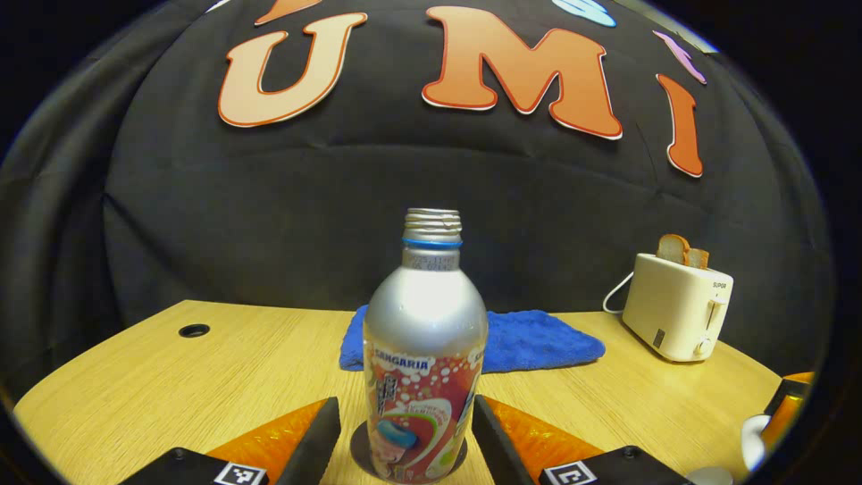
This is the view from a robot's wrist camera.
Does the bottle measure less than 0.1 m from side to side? Yes.
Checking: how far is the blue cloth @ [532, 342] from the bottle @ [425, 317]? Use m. 0.275
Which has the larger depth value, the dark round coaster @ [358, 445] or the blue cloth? blue cloth
